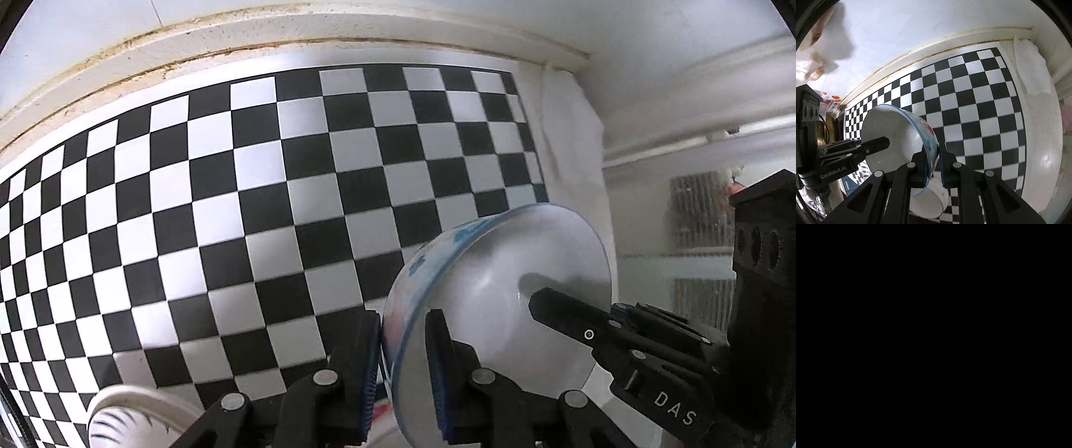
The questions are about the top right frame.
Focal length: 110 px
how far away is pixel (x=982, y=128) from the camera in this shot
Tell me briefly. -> Measured from the camera, pixel (x=982, y=128) is 22.1 cm away.
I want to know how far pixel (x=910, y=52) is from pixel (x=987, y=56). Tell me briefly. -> Between pixel (x=910, y=52) and pixel (x=987, y=56), the distance is 23.0 cm.
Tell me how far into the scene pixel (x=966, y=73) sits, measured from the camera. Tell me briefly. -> The depth at pixel (x=966, y=73) is 24.8 cm.
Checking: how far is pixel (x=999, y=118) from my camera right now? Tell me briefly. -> Pixel (x=999, y=118) lies at roughly 20.5 cm from the camera.
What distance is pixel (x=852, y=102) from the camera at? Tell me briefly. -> Looking through the camera, pixel (x=852, y=102) is about 51.9 cm away.
